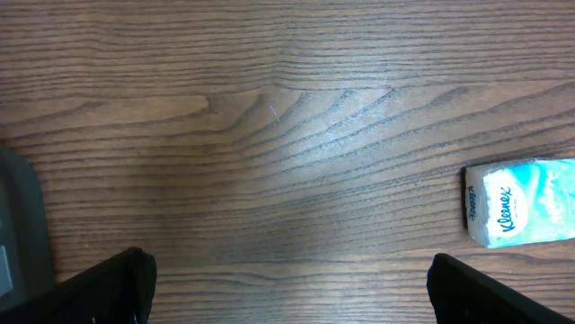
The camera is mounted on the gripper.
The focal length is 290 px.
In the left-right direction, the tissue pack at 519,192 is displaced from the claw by fifteen centimetres to the right.
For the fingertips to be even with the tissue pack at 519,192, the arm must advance nine centimetres.
